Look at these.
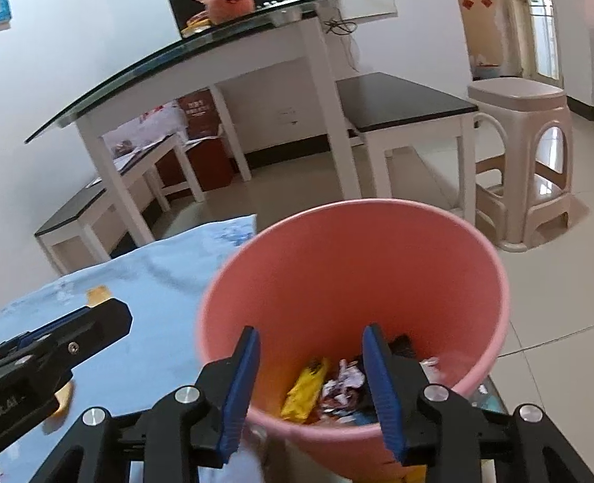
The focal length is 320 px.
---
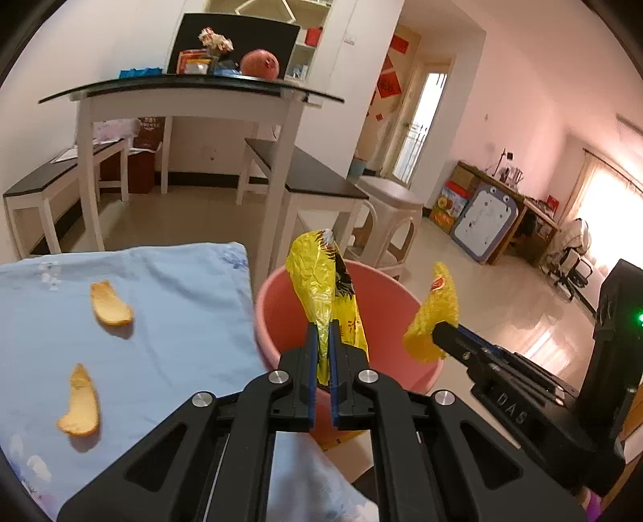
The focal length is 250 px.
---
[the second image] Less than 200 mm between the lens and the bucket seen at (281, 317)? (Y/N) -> N
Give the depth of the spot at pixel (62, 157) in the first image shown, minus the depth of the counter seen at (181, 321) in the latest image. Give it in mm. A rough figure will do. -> 914 mm
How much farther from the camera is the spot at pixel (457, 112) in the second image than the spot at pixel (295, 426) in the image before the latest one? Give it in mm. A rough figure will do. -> 1759 mm
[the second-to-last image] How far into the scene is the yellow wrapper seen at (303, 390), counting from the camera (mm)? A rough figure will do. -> approximately 312 mm
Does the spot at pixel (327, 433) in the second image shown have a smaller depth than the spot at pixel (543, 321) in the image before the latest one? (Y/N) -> Y
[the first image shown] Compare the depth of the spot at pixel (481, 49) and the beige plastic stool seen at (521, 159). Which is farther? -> the spot at pixel (481, 49)
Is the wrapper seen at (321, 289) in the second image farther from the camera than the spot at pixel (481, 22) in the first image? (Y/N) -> N
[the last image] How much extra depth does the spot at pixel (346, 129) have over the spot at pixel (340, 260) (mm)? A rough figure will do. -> approximately 1576 mm
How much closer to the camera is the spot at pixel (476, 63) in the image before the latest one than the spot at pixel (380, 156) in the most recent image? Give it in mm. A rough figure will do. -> 822 mm
